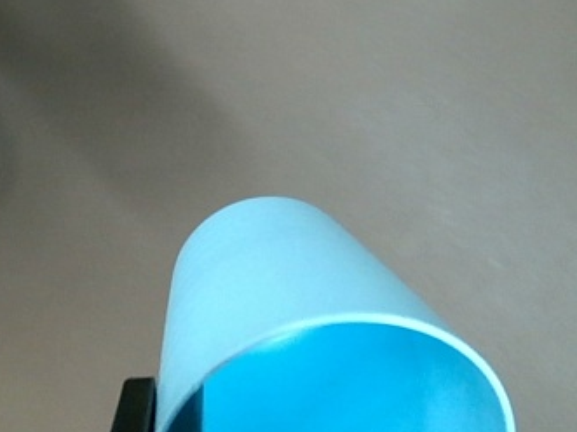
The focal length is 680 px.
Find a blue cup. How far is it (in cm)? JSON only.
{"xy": [321, 364], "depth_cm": 20.9}
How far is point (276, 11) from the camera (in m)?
0.38
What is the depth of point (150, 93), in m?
0.40
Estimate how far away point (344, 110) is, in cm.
38.8
